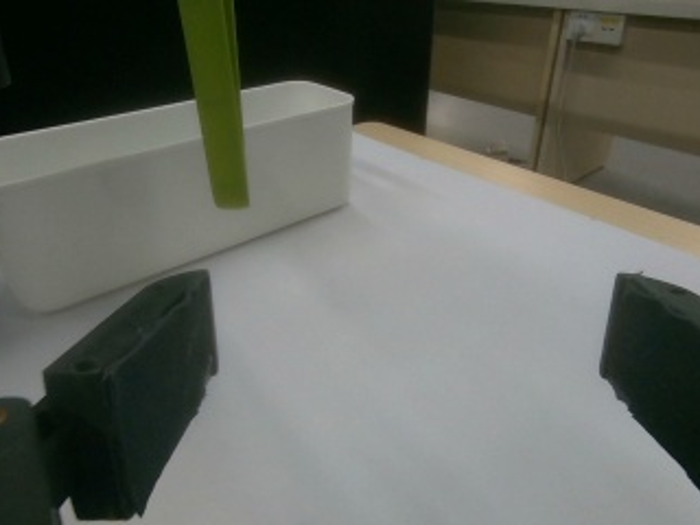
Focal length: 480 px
does pixel (215, 392) sit further than 18 centimeters away from the lens
True or false?
true
In terms of distance from the camera, by what margin does pixel (405, 364) exceed pixel (222, 176), in cm? Number only.
8.4
Who's closer to the camera, pixel (53, 340) or pixel (611, 60)?
pixel (53, 340)
Give the depth of pixel (587, 187) relative to the camera. (Unit: cm) Number only.
195.0
Distance of pixel (401, 327) from the lens, in cm? Number only.
29.5
Estimate how far pixel (215, 392) lies from pixel (611, 60) in the physical scene. (Unit: cm) Number only.
162.2
